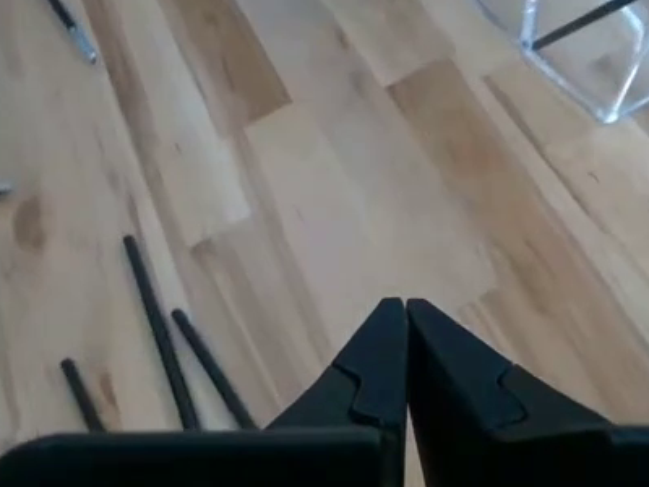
- lens-to-spot at (x=189, y=41) distance (centimeters): 31
- depth of the spot at (x=398, y=26) (centimeters): 28
- the spot at (x=361, y=34) camera distance (centimeters): 28
- the spot at (x=54, y=78) depth estimate (centimeters): 32
- the spot at (x=398, y=26) / the spot at (x=189, y=41) distance (centimeters): 12
- the spot at (x=385, y=382) camera distance (centimeters): 7
